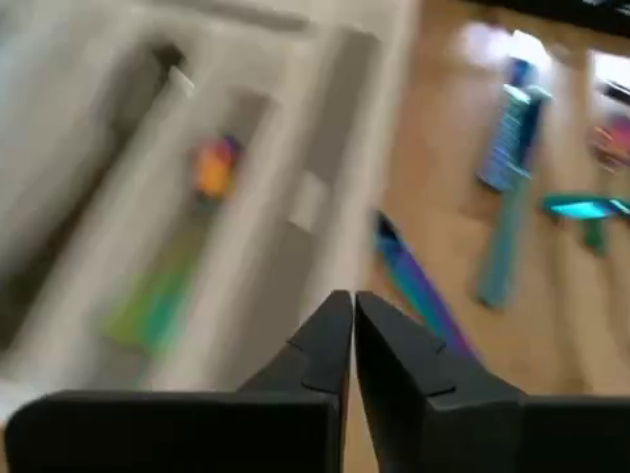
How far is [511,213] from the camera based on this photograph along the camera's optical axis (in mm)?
287

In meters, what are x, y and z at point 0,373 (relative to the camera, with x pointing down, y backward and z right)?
(0.059, -0.178, -0.136)

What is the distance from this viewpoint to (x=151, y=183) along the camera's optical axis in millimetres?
251

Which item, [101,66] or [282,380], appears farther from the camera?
[101,66]

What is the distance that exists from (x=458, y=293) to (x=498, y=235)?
0.06m

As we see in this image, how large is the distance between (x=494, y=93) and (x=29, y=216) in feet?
1.18

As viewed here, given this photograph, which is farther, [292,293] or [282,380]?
[292,293]

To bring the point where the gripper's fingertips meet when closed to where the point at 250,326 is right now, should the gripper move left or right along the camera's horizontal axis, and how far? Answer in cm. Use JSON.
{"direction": "left", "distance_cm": 4.0}

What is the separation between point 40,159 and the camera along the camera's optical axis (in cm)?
24.8

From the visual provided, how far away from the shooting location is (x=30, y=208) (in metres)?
0.23

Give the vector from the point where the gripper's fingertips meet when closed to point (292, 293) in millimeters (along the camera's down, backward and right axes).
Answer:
(10, -117, -19)

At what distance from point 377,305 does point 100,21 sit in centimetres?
31.9

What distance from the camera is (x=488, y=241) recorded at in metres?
0.27

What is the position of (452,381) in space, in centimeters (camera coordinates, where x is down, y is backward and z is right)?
(2.1, -6.3, 2.0)

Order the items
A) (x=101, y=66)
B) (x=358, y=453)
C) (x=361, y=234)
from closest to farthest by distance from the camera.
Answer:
(x=358, y=453)
(x=361, y=234)
(x=101, y=66)

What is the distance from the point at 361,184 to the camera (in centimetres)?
28.4

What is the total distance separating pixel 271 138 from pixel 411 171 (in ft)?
0.33

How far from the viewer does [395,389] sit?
0.07 meters

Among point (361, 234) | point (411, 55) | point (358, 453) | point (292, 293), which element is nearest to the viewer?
point (358, 453)

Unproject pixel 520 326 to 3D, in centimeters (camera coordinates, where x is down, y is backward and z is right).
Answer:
(5.0, -23.9, 11.5)

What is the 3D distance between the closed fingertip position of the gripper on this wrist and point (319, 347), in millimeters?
36

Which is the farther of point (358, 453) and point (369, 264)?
point (369, 264)

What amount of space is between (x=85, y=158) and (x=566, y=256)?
30.7cm

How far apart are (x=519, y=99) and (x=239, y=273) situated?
0.29 meters

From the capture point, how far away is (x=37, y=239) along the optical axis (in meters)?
0.22

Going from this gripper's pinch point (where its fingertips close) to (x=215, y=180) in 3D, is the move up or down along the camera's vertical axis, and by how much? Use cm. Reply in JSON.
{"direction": "up", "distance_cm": 5.4}

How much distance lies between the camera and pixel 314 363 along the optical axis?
0.07 m
